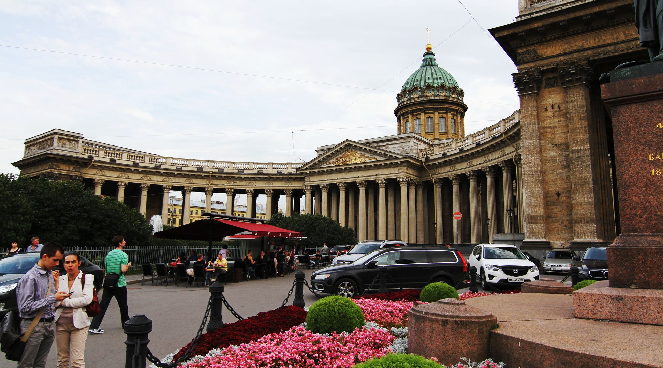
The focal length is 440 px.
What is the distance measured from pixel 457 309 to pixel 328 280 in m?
8.55

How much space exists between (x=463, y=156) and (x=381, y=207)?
35.7 feet

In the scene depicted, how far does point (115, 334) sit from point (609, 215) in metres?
22.7

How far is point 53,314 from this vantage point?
5.18 m

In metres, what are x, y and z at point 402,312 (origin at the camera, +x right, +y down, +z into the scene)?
(1.42, 2.57, 8.70)

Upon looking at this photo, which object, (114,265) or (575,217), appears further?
(575,217)

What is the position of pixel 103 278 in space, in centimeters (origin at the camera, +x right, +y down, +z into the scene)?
(-730, 302, 1398)

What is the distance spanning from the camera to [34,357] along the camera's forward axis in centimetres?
499

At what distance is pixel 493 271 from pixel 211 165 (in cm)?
4565

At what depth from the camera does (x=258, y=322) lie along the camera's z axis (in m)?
7.68

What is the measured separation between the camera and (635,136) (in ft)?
20.9

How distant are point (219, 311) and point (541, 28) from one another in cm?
2284

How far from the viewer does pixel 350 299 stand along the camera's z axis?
7.48 metres

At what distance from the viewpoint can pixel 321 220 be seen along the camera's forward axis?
40.2m

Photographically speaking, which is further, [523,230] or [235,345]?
[523,230]

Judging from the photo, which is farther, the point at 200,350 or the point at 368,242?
the point at 368,242

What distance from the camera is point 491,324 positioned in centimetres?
507

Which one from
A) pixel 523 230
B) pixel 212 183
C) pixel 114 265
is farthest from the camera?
pixel 212 183

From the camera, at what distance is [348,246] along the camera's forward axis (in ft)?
119

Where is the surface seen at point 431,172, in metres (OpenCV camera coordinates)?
(11.10, -1.27, 48.41)

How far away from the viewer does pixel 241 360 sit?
19.0ft

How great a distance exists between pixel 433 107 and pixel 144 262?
47111mm

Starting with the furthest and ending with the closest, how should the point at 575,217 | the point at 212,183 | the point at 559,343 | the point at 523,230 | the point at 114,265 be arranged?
1. the point at 212,183
2. the point at 523,230
3. the point at 575,217
4. the point at 114,265
5. the point at 559,343
